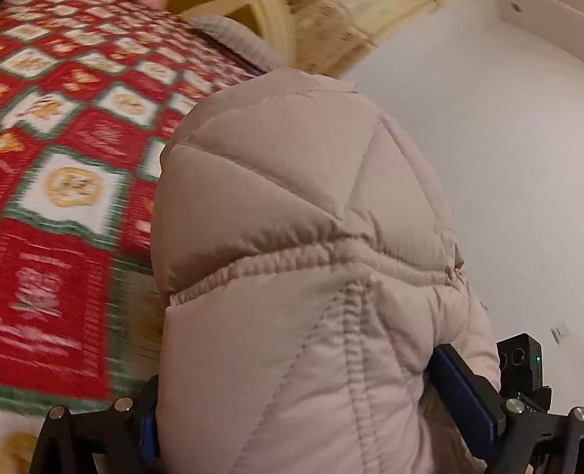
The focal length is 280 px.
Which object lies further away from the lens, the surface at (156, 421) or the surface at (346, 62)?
The surface at (346, 62).
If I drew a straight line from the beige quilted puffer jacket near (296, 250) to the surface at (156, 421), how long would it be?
6.6 cm.
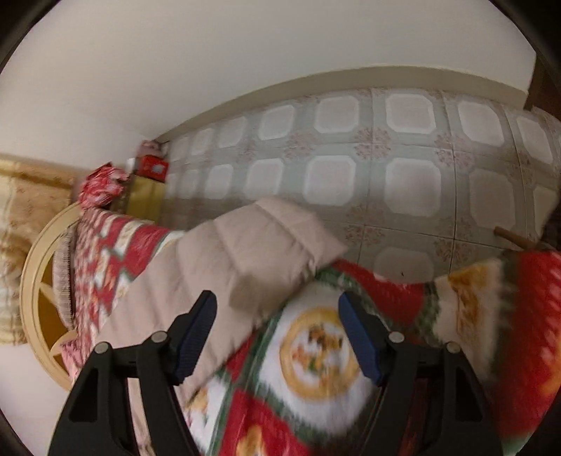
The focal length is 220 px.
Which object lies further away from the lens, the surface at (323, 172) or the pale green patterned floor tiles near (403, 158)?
The surface at (323, 172).
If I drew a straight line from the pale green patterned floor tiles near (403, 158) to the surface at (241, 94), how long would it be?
72.5 cm.
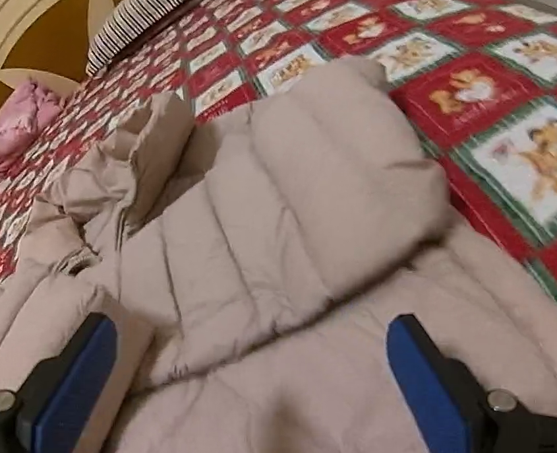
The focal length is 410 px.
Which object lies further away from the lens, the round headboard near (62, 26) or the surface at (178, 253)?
The round headboard near (62, 26).
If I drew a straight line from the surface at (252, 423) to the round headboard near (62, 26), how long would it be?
163.4 cm.
